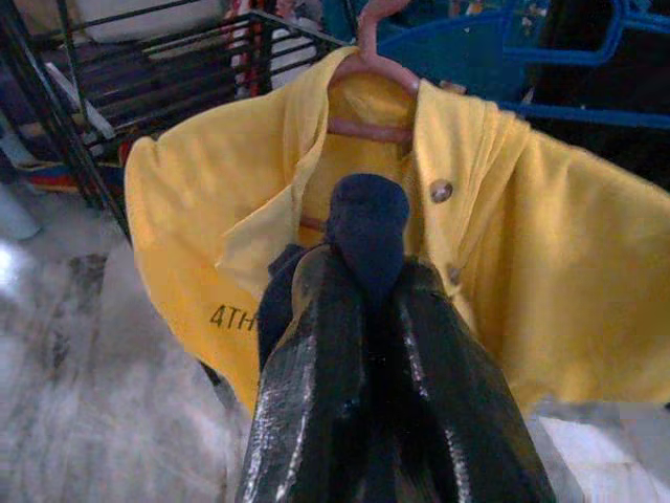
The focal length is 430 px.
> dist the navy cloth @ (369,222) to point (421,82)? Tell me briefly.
Around 5.4 inches, point to point.
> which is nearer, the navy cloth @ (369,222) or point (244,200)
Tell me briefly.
The nearer one is the navy cloth @ (369,222).
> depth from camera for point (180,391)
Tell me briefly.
Looks like 33.3 inches.
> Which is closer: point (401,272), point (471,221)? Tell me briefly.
Point (401,272).
